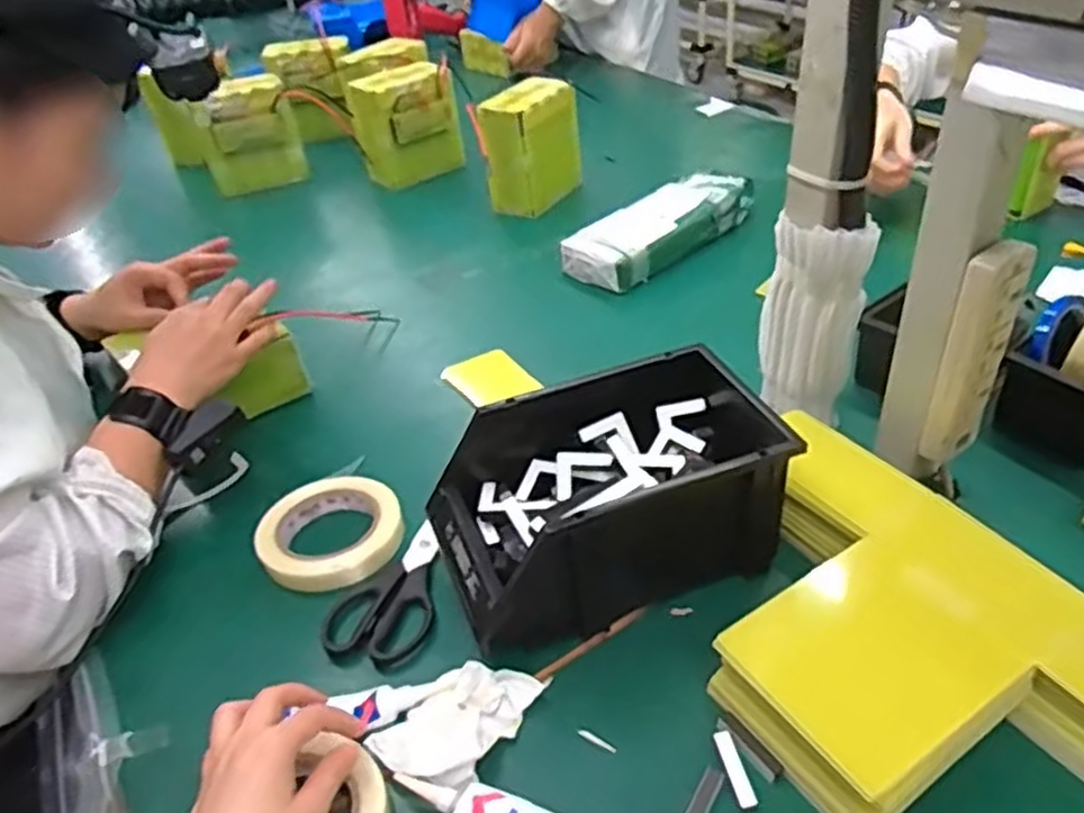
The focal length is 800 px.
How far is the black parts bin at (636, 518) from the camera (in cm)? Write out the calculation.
Opposite edges: (448, 569), (801, 439)
Physical size ≈ 28.9 cm
Size in the image = √((801 - 448)² + (569 - 439)²) = 376 px
Distance = focal length × physical size / size in the image = 800 × 28.9 / 376 = 61.5 cm
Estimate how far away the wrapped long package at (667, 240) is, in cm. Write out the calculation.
Opposite edges: (569, 277), (751, 180)
Physical size ≈ 27.0 cm
Size in the image = √((751 - 569)² + (277 - 180)²) = 206 px
Distance = focal length × physical size / size in the image = 800 × 27.0 / 206 = 104.9 cm
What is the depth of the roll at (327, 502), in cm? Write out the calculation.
Opposite edges: (253, 534), (404, 534)
Physical size ≈ 12.6 cm
Size in the image = 404 - 253 = 151 px
Distance = focal length × physical size / size in the image = 800 × 12.6 / 151 = 66.8 cm
